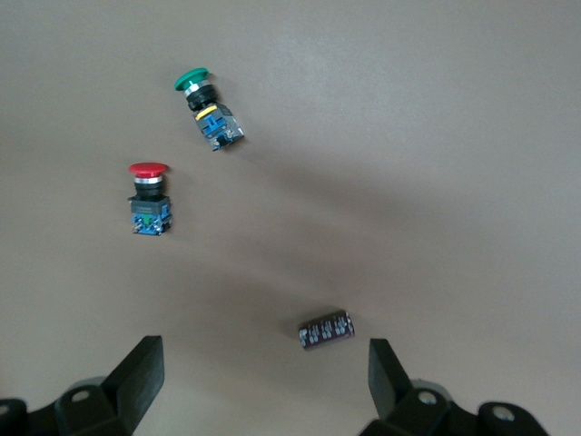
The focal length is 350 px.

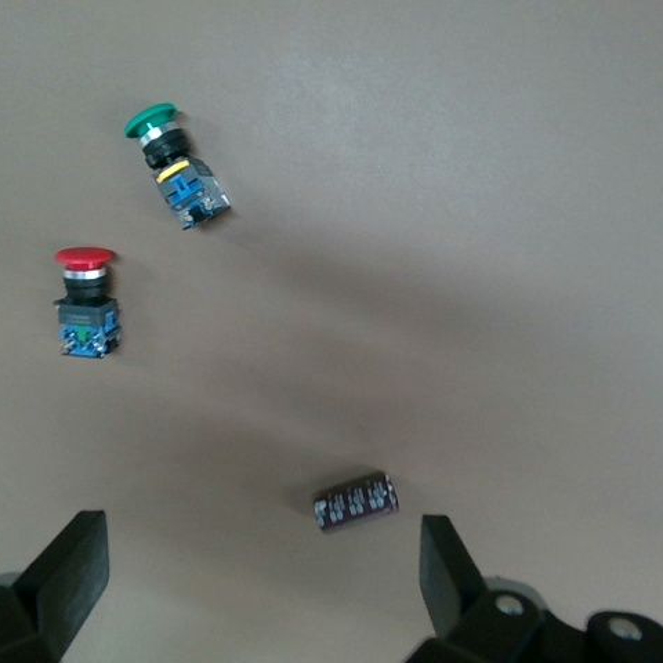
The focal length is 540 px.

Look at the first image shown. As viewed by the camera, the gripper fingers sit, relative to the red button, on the right.
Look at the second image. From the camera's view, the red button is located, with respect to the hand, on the left.
